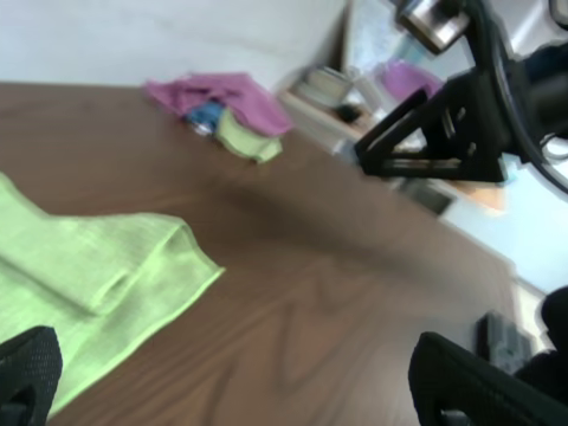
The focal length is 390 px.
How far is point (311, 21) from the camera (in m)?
1.302
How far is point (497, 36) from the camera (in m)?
0.237
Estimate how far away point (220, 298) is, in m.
0.380
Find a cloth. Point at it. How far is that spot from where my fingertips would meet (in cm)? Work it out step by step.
Where the fingertips would meet: at (229, 349), depth ~ 9.5 cm
Cloth: at (231, 89), depth ~ 76.7 cm
Forward = object depth - fingertip depth = 76.7 - 9.5 = 67.2 cm
Right of the fingertips ~ -0.2 cm
Down from the fingertips ~ -28.2 cm
Distance = sqrt(forward**2 + right**2 + down**2) = sqrt(67.2**2 + (-0.2)**2 + (-28.2)**2) = 72.9 cm
